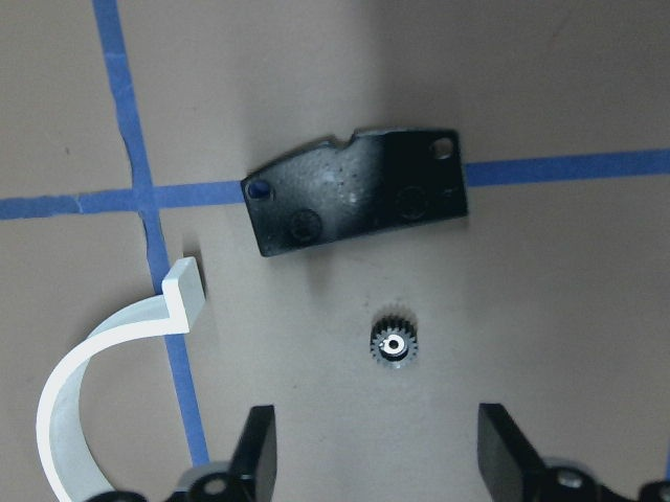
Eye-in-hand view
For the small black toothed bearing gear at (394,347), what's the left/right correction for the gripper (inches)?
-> right by 0.5in
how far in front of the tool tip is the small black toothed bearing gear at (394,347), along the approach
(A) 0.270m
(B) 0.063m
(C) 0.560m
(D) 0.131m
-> (B) 0.063m
